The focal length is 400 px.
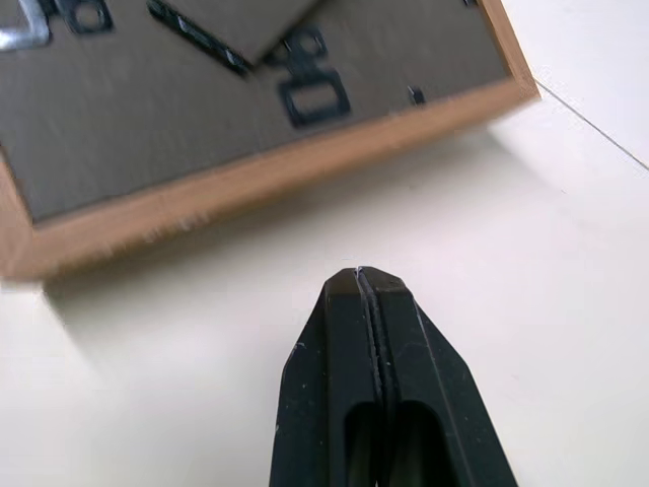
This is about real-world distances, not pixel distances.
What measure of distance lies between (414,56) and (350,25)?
2.6 cm

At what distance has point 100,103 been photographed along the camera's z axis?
10.6cm

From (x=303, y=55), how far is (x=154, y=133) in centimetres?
5.7

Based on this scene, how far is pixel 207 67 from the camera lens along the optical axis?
120 mm

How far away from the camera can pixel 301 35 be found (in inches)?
5.30

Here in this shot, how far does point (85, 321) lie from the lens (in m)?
0.107

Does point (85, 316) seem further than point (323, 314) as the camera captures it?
Yes

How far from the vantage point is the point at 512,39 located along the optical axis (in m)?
0.166

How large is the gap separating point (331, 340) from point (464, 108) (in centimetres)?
11.4

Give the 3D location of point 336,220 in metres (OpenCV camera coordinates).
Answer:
(0.006, -0.008, 0.140)

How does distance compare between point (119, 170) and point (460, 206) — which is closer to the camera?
point (119, 170)

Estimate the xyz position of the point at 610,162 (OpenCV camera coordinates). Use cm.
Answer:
(14.2, -3.9, 19.2)

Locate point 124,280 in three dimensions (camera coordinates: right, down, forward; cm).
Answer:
(-5.6, 1.1, 11.4)

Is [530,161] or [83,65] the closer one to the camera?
[83,65]

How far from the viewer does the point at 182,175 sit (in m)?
0.104

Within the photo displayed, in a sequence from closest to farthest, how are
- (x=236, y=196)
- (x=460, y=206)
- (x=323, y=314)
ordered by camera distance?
(x=323, y=314) < (x=236, y=196) < (x=460, y=206)

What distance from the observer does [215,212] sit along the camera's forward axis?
0.104 meters

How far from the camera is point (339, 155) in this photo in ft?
0.396

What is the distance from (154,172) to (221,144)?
20 millimetres

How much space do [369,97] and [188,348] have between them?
0.096m

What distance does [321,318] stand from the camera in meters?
0.077

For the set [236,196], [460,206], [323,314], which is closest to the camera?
[323,314]

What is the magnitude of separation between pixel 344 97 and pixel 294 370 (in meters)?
0.094
